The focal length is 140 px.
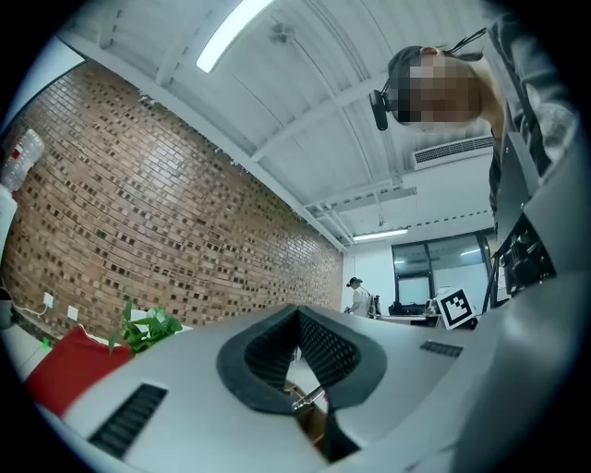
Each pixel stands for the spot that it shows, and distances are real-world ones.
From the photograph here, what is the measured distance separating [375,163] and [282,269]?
2.581 metres

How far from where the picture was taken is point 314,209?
12.423 feet

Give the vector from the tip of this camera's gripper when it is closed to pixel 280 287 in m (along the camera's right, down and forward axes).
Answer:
(-0.283, 0.872, 2.181)

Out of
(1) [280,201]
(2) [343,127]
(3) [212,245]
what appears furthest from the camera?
(1) [280,201]

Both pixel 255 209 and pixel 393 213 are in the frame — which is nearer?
pixel 255 209

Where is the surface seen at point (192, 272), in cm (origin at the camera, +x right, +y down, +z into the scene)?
(-111.9, 41.4, 127.8)

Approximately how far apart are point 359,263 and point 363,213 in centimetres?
194.4

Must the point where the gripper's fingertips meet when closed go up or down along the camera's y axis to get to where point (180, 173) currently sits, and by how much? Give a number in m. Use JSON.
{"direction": "up", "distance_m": 0.762}

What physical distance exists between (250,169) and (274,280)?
1.901m

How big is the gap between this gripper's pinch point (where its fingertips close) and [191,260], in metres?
1.661

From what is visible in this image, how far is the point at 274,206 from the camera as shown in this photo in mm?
2511

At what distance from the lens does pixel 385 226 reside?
4.056 m

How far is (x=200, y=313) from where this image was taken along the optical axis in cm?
124.5

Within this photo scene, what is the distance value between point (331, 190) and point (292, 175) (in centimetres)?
94.6

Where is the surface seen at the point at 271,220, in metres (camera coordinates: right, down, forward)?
(-0.437, -0.233, 2.378)

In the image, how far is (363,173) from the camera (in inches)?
97.58

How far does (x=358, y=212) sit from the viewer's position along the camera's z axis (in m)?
3.682

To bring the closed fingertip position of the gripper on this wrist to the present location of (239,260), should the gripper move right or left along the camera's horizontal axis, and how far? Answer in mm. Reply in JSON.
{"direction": "left", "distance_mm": 766}

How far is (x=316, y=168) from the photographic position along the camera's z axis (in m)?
2.585

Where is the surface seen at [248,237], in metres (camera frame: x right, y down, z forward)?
(-0.685, 0.059, 1.955)

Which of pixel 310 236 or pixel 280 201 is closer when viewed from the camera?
pixel 280 201

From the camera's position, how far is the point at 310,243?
10.971ft

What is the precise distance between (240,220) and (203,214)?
52.1cm

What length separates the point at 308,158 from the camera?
2398 mm

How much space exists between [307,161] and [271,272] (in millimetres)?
2108

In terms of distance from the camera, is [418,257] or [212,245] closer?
[212,245]

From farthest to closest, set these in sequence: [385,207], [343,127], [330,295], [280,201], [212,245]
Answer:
[330,295] → [385,207] → [280,201] → [343,127] → [212,245]
